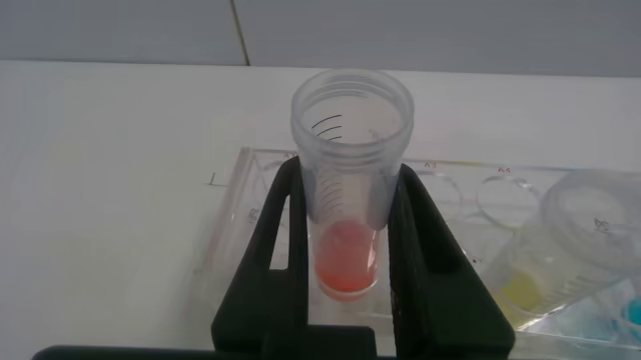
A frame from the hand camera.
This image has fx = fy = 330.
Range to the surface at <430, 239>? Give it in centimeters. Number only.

8.6

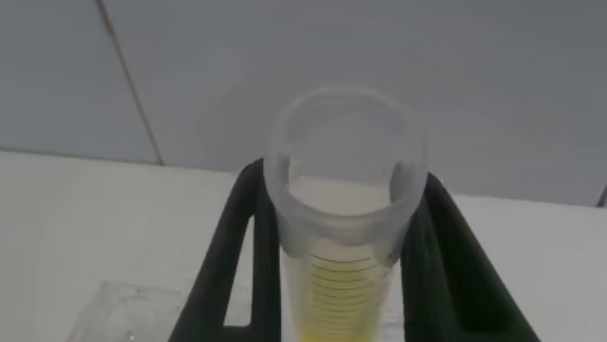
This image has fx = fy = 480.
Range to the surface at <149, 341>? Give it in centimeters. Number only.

34.0

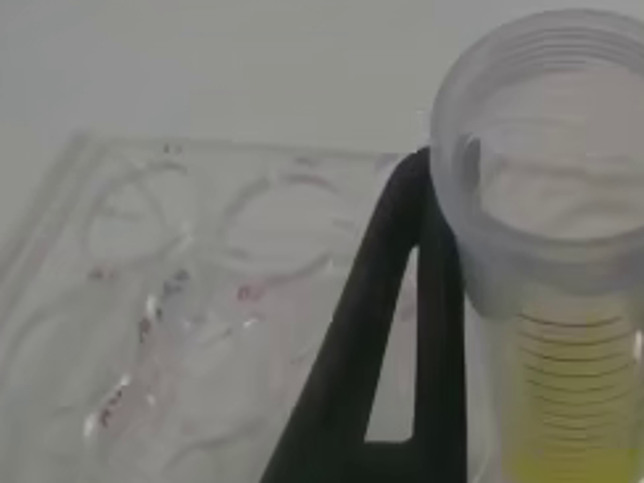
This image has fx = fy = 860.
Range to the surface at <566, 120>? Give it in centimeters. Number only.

11.8

